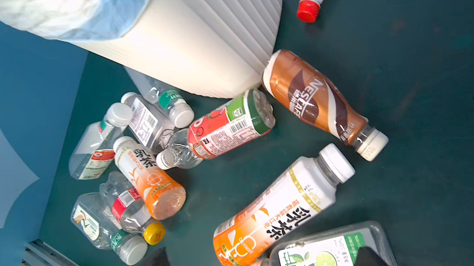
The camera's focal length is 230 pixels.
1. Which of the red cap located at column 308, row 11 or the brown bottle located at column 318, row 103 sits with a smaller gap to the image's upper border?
the red cap
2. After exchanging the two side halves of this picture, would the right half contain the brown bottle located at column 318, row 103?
no
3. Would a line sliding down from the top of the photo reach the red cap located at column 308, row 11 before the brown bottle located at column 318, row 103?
yes
